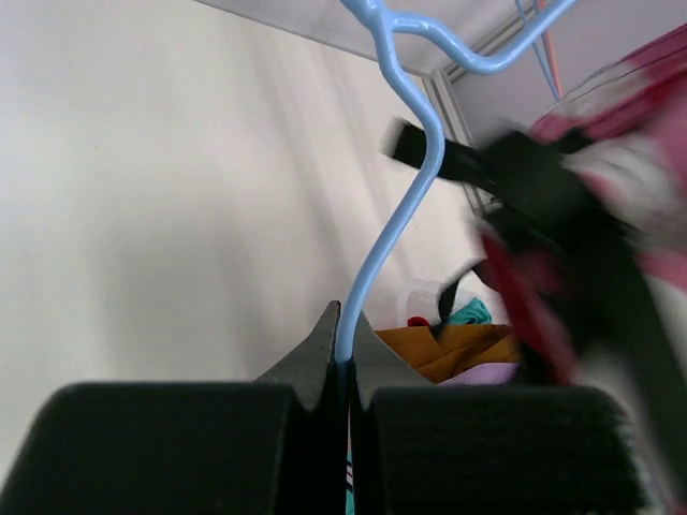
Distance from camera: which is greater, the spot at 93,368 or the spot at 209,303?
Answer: the spot at 209,303
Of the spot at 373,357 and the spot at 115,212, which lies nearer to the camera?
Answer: the spot at 373,357
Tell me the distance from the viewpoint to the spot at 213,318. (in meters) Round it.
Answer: around 0.41 meters
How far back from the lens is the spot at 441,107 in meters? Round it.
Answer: around 0.86 meters
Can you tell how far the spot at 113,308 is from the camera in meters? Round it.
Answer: around 0.36 meters
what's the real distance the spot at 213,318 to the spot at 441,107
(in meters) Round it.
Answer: around 0.67 meters
